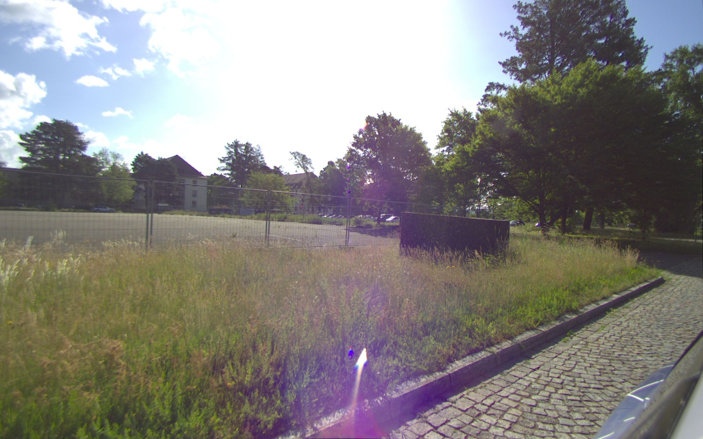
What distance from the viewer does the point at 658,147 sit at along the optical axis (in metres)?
19.1

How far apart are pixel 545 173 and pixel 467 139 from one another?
19.0 ft

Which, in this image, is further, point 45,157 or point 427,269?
point 45,157

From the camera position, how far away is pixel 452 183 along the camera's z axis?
27300mm

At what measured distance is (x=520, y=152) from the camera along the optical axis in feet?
72.0

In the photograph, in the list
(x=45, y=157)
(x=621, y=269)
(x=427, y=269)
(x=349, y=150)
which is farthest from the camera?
(x=45, y=157)

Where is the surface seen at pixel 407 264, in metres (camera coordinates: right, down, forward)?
(1.04, 0.81, 6.23)

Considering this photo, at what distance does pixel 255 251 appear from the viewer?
22.1ft

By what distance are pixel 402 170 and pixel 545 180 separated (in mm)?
15086

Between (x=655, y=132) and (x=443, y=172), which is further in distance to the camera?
(x=443, y=172)

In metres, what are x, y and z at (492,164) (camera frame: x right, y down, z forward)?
(9.99, -3.36, 24.92)

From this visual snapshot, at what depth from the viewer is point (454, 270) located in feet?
20.5

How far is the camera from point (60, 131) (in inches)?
3037

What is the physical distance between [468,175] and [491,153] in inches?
125

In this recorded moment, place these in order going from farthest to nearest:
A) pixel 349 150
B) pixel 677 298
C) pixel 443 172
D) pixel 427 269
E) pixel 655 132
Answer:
pixel 349 150
pixel 443 172
pixel 655 132
pixel 677 298
pixel 427 269

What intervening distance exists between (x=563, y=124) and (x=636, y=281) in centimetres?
1478

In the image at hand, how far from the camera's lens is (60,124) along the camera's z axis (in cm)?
7633

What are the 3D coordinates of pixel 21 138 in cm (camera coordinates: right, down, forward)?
(-6982, -1595, 7793)

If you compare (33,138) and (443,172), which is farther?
(33,138)

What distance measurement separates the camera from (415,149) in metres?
33.4

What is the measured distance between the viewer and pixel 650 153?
22.5 m

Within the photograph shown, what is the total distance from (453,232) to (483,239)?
139 centimetres

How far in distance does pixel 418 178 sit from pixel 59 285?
31.5 m
